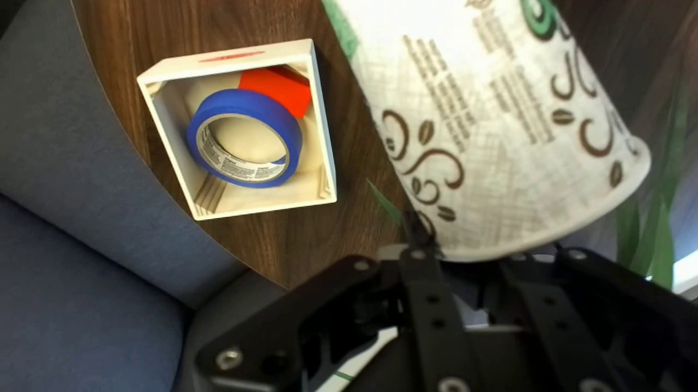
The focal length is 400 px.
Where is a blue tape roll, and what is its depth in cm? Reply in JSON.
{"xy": [233, 102], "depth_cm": 32.3}
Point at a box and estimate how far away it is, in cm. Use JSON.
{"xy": [170, 104], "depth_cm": 33.3}
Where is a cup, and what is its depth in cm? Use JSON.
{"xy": [519, 158], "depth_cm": 11.8}
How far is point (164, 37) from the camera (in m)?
0.340
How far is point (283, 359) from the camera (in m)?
0.087
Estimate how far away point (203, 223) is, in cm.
43.9
